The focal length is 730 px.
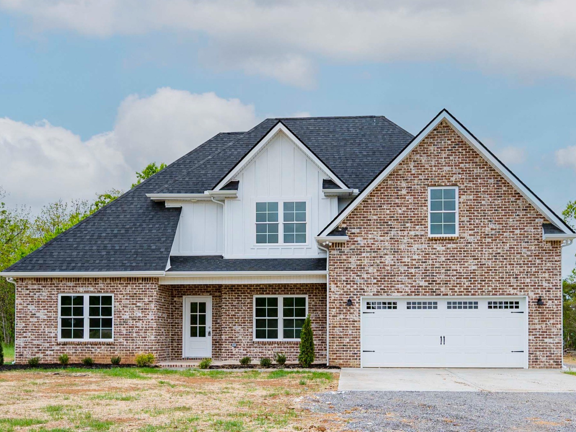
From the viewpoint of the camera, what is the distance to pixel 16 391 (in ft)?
49.9

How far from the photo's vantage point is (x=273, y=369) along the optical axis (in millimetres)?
20094

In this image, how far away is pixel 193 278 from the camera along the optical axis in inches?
874

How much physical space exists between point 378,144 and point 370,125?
1.45 metres

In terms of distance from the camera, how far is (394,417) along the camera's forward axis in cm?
1166

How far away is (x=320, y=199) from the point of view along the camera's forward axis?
2322 centimetres

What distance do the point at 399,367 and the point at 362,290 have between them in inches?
96.9

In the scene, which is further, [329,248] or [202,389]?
[329,248]

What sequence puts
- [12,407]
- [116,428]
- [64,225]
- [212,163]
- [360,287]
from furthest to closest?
1. [64,225]
2. [212,163]
3. [360,287]
4. [12,407]
5. [116,428]

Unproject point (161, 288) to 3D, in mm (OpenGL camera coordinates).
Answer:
(-3902, -2250, -22407)

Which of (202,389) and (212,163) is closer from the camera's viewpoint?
(202,389)

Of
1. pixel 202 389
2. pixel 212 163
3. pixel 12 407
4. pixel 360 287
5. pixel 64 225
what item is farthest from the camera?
pixel 64 225

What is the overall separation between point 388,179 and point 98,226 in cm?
973

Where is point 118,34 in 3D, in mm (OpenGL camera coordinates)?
(-5116, 5486, -21892)

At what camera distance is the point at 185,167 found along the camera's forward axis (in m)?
26.1

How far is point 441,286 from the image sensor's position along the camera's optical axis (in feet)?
68.1

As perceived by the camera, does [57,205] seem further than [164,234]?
Yes

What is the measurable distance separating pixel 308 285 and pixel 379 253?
120 inches

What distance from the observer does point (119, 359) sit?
70.6 ft

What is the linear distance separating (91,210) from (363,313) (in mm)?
30794

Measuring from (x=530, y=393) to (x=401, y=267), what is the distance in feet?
21.2

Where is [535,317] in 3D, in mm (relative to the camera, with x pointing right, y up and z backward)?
(7034, -2889, -20639)

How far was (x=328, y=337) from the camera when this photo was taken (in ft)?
68.7
